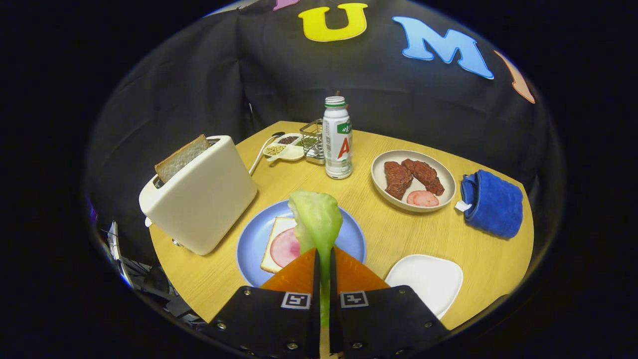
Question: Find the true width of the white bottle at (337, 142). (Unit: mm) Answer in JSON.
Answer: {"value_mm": 59}

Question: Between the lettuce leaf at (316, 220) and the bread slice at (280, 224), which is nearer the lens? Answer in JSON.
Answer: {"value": "lettuce leaf"}

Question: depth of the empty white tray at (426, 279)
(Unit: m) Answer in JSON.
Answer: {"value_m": 0.153}

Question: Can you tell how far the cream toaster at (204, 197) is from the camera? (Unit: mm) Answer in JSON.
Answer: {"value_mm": 213}

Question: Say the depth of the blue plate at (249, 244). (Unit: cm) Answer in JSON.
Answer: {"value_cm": 23.3}

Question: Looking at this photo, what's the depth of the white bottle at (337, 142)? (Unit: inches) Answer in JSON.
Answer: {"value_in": 12.5}

